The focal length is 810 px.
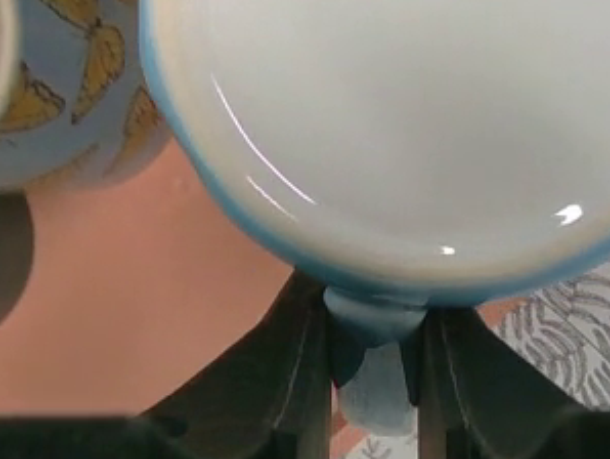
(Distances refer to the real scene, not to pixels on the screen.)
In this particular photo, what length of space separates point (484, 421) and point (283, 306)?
0.047 metres

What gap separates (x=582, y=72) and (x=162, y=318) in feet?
0.835

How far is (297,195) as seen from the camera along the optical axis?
10.2 centimetres

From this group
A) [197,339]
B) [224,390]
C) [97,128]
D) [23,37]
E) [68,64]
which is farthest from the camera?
[197,339]

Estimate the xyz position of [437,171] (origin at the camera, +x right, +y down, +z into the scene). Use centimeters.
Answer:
(1.6, -0.7, 9.8)

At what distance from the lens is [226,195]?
0.105 m

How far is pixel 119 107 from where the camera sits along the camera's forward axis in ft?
0.873

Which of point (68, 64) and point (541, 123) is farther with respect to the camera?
point (68, 64)

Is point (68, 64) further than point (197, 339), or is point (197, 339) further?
point (197, 339)

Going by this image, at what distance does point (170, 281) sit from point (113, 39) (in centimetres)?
10.4

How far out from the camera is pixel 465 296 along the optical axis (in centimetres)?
10.3

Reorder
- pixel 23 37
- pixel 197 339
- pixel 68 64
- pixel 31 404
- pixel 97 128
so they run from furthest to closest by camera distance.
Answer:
pixel 31 404 > pixel 197 339 > pixel 97 128 > pixel 68 64 > pixel 23 37

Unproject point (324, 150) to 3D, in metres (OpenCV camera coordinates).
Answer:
(0.003, -0.010, 0.100)

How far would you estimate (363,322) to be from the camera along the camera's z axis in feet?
0.375

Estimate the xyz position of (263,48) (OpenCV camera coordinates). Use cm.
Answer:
(-0.5, -2.3, 10.0)

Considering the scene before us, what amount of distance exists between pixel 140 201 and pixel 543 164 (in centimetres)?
24.7

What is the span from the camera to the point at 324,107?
0.326ft

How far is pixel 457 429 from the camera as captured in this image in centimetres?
7.4

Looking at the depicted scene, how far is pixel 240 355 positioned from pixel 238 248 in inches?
8.51

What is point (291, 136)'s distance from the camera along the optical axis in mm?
101

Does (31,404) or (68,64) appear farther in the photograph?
(31,404)

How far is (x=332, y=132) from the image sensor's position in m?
0.100
